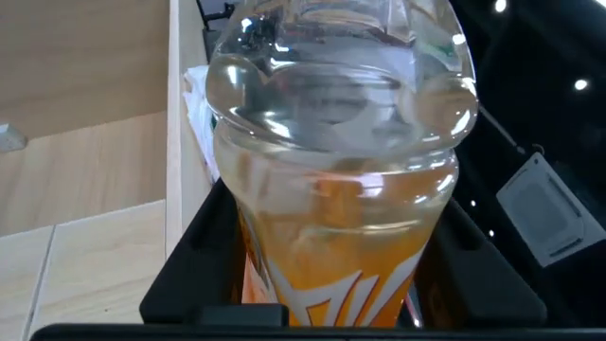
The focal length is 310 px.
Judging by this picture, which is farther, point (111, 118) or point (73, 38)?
point (111, 118)

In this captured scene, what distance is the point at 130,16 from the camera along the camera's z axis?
0.94 m

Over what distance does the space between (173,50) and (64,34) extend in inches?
25.75

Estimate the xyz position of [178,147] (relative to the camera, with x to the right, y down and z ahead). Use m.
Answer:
(-0.159, -0.028, 0.399)

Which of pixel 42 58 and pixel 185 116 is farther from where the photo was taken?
pixel 42 58

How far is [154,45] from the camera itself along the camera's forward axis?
1.02 meters

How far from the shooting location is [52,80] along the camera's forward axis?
1.00 metres

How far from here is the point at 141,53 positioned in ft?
3.36

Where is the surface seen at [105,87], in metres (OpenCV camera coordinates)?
(-0.683, -0.281, 1.072)

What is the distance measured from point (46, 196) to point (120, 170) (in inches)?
9.38

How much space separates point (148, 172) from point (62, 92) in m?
0.40

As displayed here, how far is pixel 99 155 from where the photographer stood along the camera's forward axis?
3.635 ft

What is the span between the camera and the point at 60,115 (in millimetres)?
1096

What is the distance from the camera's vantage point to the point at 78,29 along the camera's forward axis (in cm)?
92.5

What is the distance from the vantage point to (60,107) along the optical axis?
107.6 centimetres

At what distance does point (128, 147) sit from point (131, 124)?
121 mm

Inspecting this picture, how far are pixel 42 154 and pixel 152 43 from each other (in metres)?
0.60

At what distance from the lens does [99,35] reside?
3.118 ft

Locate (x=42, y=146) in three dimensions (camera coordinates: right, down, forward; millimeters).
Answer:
(-972, -84, 1151)

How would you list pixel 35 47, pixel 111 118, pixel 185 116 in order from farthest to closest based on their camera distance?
1. pixel 111 118
2. pixel 35 47
3. pixel 185 116

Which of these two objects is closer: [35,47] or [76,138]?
[35,47]

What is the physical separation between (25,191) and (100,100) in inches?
15.25

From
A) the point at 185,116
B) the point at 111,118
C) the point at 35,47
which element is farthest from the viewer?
the point at 111,118
